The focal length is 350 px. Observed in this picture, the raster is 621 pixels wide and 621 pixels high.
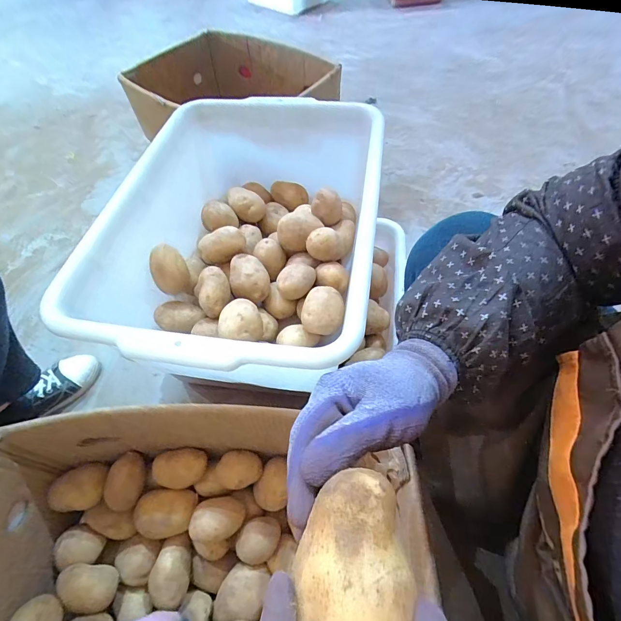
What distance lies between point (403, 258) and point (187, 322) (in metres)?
0.418

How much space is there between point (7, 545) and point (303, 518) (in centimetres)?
45.1

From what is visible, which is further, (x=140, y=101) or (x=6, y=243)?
(x=6, y=243)

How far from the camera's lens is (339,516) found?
0.163 meters

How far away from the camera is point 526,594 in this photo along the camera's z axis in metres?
0.334

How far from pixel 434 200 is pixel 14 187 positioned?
143.2 cm

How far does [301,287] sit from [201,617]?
471 mm

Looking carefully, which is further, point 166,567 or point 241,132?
point 241,132

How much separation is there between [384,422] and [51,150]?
71.85 inches

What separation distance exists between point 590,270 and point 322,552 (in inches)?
10.62

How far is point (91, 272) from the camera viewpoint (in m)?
0.452

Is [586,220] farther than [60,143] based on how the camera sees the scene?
No

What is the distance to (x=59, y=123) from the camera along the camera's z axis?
146.7 cm

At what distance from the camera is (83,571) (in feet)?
1.477

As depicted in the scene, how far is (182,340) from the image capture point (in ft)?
1.185

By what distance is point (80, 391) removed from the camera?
2.496 feet

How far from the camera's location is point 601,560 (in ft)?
0.681

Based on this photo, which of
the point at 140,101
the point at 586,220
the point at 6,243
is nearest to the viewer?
the point at 586,220

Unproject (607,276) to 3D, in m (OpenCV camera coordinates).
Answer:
(0.221, -0.025, 0.260)

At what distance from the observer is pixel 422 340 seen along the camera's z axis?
0.844 ft

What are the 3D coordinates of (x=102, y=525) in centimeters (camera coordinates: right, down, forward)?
(-28.5, 29.5, 48.0)

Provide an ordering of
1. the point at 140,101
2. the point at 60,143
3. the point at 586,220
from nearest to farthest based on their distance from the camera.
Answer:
the point at 586,220
the point at 140,101
the point at 60,143

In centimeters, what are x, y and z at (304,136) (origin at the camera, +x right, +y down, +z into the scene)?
(-1.1, -33.5, 67.4)
